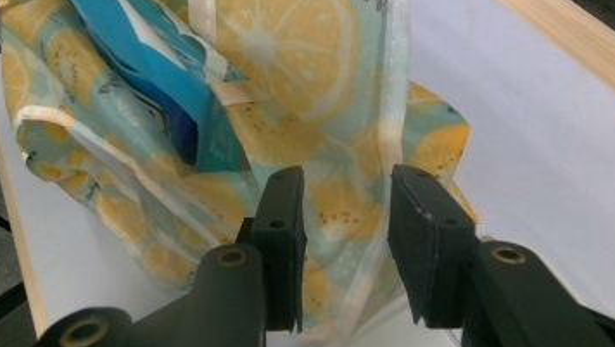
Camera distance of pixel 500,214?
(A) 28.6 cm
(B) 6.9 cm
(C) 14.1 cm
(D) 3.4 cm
(A) 28.6 cm
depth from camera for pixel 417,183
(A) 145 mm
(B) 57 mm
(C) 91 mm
(C) 91 mm
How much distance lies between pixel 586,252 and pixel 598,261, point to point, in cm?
0.9 cm
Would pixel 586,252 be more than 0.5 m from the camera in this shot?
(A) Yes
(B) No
(B) No
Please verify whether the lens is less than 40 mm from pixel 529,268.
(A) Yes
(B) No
(B) No
